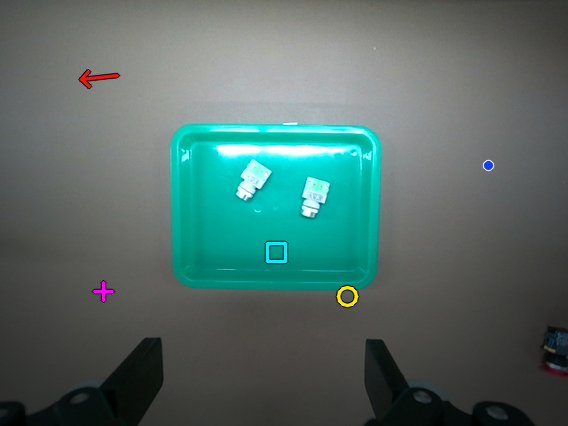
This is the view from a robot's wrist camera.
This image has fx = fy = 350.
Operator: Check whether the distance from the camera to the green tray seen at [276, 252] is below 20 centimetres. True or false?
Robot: false
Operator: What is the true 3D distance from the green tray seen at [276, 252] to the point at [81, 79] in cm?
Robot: 42.8
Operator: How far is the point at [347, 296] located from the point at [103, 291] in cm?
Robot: 42.2
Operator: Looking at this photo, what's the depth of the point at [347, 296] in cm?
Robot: 59.1
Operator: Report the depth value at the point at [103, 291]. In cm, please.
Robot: 59.1
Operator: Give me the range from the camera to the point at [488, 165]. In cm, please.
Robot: 56.9
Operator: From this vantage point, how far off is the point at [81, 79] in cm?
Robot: 55.7
